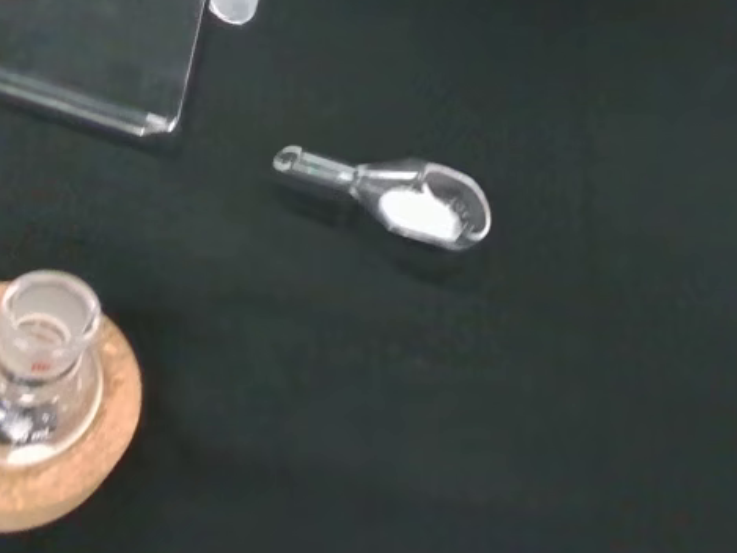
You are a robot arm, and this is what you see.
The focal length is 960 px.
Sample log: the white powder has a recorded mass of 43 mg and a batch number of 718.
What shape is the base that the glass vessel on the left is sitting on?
It is round, like a ring or disc.
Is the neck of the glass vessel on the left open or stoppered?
Open, no stopper
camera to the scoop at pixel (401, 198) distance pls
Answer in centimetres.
44.5 centimeters
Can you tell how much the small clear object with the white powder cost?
No, I can't tell its price
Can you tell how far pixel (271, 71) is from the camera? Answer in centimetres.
45.7 centimeters
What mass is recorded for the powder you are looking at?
43 mg
